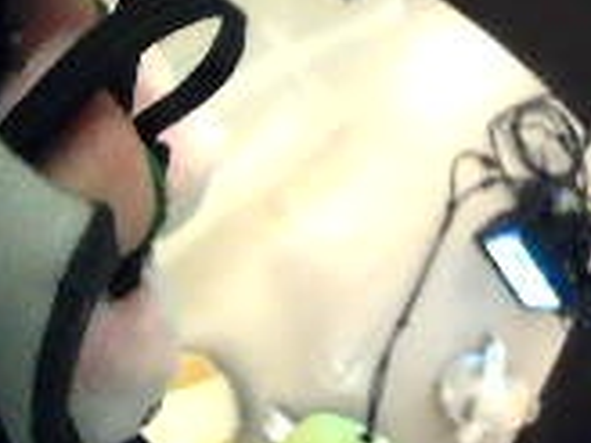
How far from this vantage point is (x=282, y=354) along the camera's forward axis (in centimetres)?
34.8

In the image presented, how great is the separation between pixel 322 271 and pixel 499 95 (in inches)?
16.67

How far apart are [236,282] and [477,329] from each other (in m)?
0.321

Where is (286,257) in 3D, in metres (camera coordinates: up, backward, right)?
(-0.044, -0.372, -0.012)

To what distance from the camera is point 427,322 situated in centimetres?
33.4

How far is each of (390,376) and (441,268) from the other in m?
0.157

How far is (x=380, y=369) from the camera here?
1.069 ft

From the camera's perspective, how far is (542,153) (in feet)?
1.178

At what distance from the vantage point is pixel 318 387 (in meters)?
0.335

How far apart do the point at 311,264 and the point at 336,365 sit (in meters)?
0.129

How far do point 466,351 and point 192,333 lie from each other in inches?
14.15

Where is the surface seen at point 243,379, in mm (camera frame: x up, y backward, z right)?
(-196, -347, -81)

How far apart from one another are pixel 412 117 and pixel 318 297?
28.9cm

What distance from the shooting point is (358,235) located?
0.368 m

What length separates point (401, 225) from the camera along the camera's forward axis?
365 mm

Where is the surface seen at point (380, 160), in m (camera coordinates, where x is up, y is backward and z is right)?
(0.084, -0.386, 0.113)

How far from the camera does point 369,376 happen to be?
0.331m

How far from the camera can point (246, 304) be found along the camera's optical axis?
0.366m
